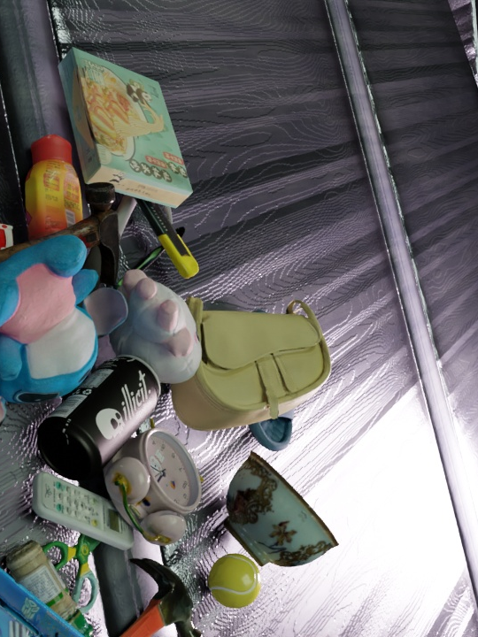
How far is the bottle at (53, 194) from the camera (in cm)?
93.7
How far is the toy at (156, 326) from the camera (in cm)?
93.9
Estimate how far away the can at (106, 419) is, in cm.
88.7
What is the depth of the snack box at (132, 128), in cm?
102.4
